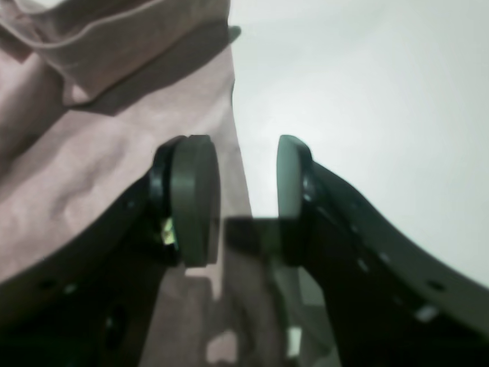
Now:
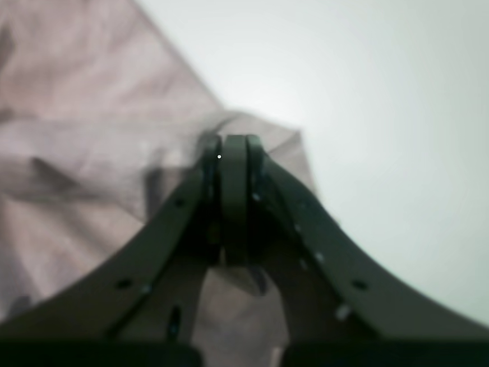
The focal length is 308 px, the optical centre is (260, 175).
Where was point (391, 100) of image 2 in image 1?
[363, 162]
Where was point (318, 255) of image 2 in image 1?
on the gripper
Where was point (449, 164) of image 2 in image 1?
[470, 230]
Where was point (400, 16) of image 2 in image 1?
[349, 56]
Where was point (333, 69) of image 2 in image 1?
[278, 141]
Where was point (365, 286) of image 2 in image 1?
on the gripper
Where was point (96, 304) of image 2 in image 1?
on the gripper
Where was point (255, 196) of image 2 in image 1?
on the gripper
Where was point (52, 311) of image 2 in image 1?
on the gripper
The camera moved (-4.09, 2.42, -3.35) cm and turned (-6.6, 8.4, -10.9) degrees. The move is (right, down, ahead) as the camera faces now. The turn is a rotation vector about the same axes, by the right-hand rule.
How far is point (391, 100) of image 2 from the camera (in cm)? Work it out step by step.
Match in image 1: (363, 162)
Lens distortion: small
With the camera's turn undone = (363, 162) rotated by (6.6, -8.4, 10.9) degrees = (320, 142)
Parallax in x = 320 − 391 = -71 px
Pixels from centre = 320 − 260 = 60 px
Depth = (focal length × move right − pixels from centre × move ahead) ÷ parallax = (308 × (-4.09) − 60 × (-3.35)) ÷ (-71) = (-1259.72 − (-201)) ÷ (-71) = -1058.72 ÷ (-71) = 14.9 cm
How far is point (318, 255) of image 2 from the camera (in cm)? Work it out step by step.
Match in image 1: it moves with the camera, so can't triangulate
Estimated depth ≈ 6.4 cm
